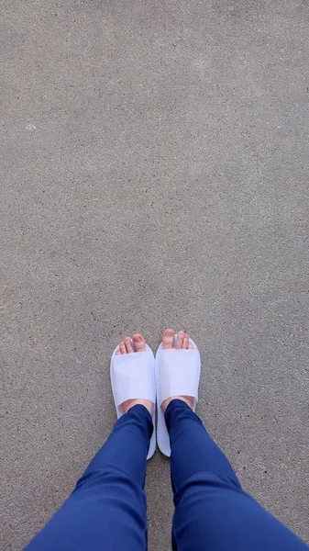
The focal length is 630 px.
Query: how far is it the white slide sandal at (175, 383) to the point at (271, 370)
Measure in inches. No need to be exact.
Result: 8 inches.
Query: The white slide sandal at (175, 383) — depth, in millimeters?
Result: 1302 millimeters.
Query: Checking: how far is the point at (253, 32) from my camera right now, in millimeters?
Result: 1405 millimeters.
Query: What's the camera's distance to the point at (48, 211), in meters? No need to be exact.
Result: 1.35 meters.
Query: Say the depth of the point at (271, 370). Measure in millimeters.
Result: 1324 millimeters.
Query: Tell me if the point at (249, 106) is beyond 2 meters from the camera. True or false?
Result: False.
